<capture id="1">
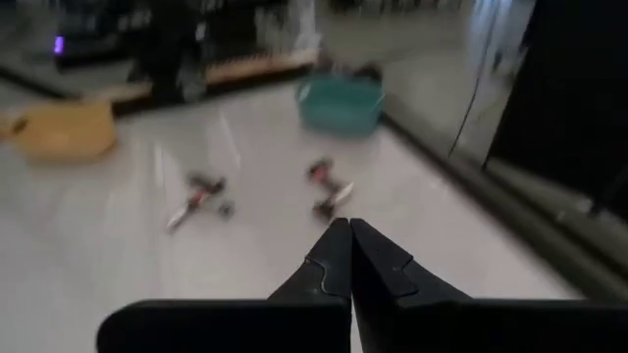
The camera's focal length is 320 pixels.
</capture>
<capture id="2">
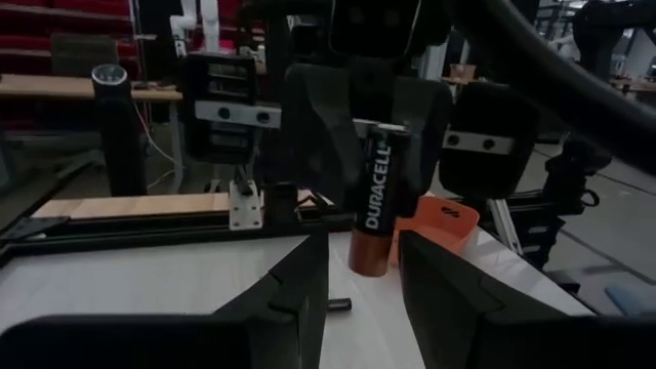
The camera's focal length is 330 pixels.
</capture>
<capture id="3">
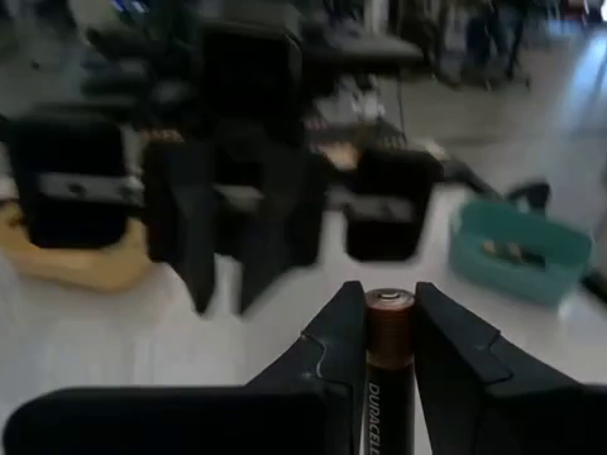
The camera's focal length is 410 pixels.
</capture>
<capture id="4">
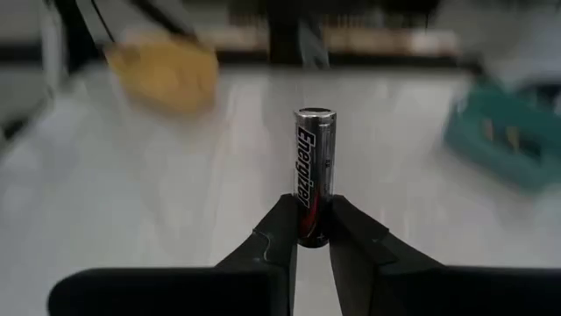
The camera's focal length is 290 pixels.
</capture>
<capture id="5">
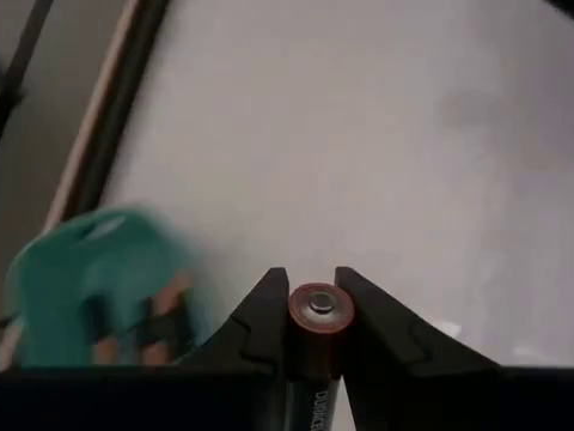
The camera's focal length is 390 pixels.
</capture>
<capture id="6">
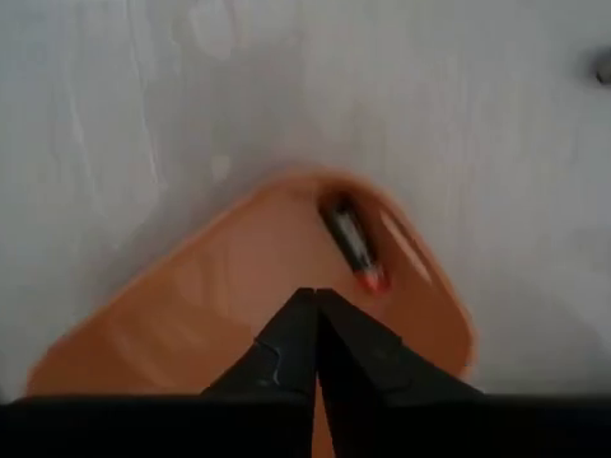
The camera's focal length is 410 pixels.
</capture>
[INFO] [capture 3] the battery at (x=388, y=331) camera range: 0.094 m
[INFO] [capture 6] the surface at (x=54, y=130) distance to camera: 0.173 m
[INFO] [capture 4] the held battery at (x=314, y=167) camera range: 0.091 m
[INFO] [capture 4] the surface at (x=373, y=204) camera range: 0.323 m
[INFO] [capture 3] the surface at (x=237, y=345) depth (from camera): 0.396 m
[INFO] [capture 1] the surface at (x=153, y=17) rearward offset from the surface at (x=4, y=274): 0.086 m
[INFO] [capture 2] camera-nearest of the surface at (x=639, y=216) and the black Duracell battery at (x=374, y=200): the black Duracell battery at (x=374, y=200)
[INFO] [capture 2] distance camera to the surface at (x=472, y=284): 0.068 m
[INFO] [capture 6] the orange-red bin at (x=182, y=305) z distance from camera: 0.200 m
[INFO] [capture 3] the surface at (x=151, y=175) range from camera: 0.177 m
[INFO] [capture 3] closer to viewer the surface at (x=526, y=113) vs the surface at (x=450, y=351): the surface at (x=450, y=351)
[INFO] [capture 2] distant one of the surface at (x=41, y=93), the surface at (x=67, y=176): the surface at (x=67, y=176)
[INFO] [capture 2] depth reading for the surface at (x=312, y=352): 0.076 m
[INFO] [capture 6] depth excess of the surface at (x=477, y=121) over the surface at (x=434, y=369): 0.118 m
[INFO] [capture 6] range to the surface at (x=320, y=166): 0.186 m
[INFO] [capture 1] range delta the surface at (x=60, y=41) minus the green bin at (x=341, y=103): 0.221 m
